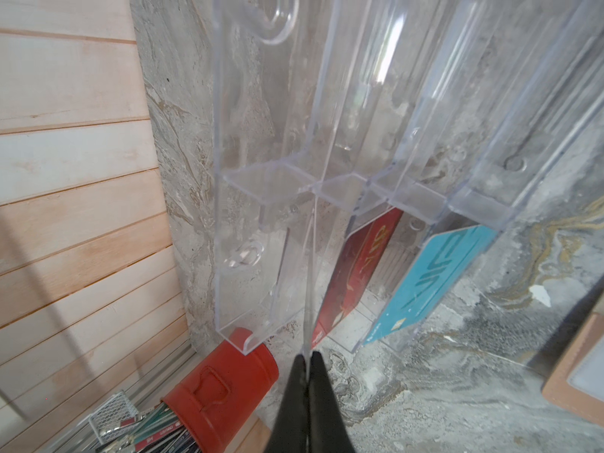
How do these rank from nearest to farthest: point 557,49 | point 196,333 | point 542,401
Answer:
point 557,49 < point 542,401 < point 196,333

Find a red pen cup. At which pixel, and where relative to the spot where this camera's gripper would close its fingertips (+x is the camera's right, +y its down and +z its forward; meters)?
(227, 388), offset (-0.092, 0.132, 0.214)

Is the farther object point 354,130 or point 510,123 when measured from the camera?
point 354,130

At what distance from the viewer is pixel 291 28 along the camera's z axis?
0.158 metres

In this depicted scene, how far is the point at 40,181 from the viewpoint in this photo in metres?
0.280

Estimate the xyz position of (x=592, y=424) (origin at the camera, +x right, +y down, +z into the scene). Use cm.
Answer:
(16.8, 10.6, 14.3)

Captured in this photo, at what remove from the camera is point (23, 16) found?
0.735 ft

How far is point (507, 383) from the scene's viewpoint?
164 mm

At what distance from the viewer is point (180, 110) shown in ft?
0.846

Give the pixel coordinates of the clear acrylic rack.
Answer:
(275, 157)

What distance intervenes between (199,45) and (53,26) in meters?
0.153

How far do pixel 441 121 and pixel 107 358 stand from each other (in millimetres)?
582

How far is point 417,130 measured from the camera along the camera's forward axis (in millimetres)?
138

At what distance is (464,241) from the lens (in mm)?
124

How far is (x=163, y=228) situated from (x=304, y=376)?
41.1 cm

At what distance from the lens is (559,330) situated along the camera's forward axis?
5.27 inches

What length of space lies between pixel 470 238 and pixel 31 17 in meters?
0.383

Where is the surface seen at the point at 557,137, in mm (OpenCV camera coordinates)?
(111, -36, 106)

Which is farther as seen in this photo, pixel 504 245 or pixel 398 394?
pixel 398 394
